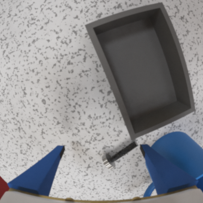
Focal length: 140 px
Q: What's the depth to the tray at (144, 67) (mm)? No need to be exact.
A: 128 millimetres.
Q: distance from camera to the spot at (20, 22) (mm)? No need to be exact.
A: 116 millimetres.
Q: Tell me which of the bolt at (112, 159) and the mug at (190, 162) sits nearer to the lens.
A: The mug.
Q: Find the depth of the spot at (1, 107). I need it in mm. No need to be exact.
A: 141 millimetres.
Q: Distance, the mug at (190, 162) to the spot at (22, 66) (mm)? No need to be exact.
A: 193 millimetres.
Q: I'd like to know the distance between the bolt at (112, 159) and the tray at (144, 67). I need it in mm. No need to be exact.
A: 104 millimetres.
